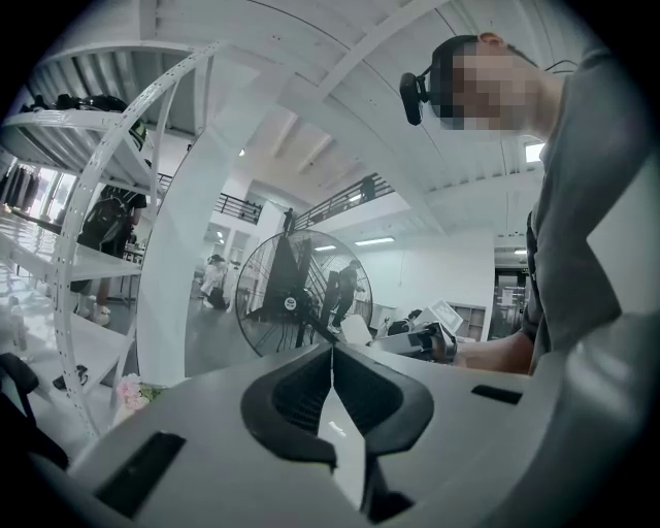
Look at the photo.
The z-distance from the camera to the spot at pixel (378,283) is 354.3 cm.
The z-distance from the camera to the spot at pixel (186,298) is 68.0 cm.
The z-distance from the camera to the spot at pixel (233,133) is 66.2 cm.
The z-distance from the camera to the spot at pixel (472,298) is 201.6 cm.
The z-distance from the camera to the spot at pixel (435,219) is 226.7 cm.
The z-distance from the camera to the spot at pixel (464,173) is 144.8 cm.
